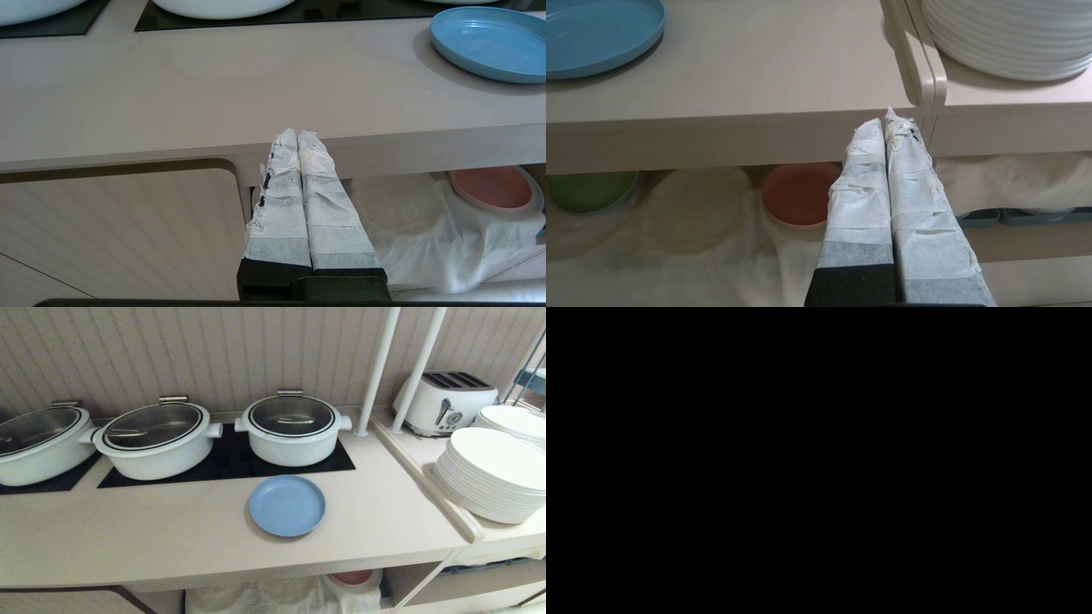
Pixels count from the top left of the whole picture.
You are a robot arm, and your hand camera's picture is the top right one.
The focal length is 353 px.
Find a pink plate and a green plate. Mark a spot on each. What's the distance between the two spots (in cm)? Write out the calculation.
Pink plate: pixel (799, 194), depth ≈ 77.7 cm
Green plate: pixel (592, 191), depth ≈ 77.5 cm
Offset in the image plane ≈ 46.3 cm
Depth offset = 77.7 − 77.5 = 0.2 cm
Straight-line distance = √(offset in the image plane² + depth offset²) = √(46.3² + 0.2²) = 46.3 cm
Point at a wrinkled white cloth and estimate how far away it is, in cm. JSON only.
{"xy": [641, 276], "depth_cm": 69.9}
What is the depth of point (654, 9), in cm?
46.1
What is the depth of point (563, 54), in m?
0.413
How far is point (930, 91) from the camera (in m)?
0.367
